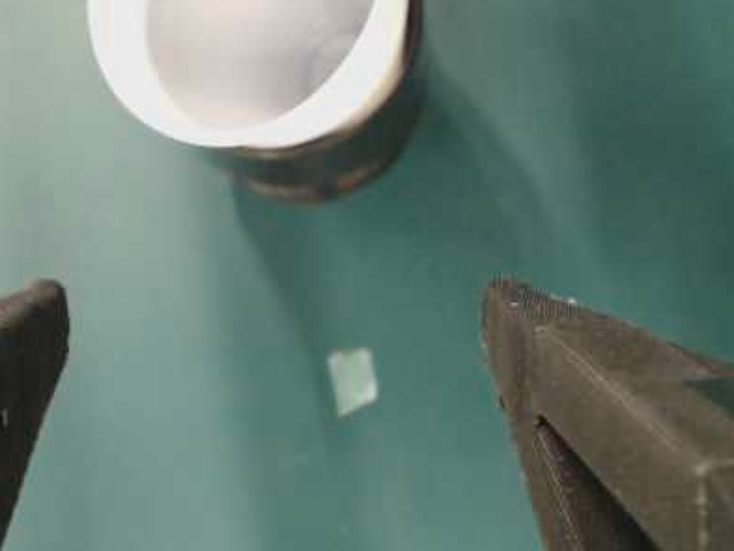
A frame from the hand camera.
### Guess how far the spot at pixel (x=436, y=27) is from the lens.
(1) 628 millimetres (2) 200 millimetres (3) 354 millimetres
3

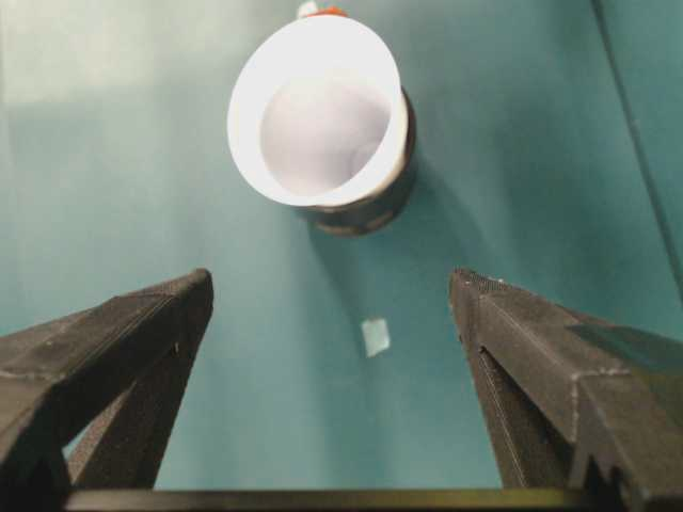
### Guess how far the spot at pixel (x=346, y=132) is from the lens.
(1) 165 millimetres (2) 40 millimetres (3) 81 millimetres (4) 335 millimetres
4

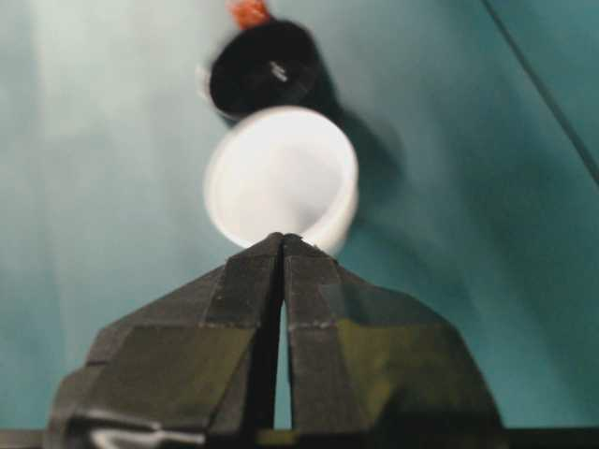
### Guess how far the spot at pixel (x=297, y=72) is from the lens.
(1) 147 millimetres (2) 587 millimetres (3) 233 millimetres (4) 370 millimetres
4

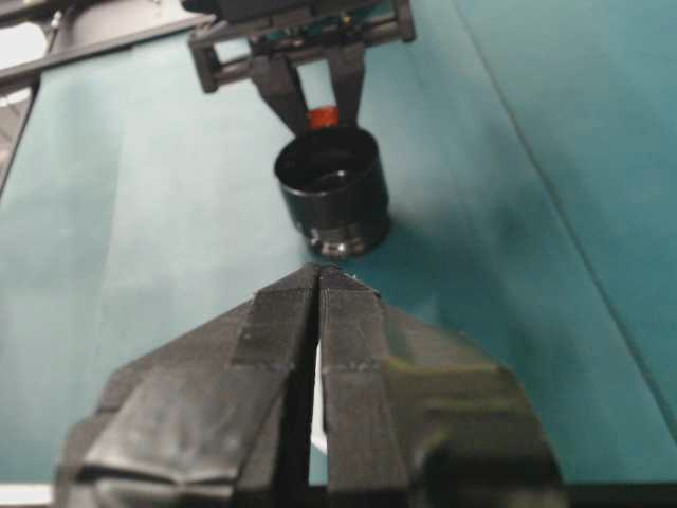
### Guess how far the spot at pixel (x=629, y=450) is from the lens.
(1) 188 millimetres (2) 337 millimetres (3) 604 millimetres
2

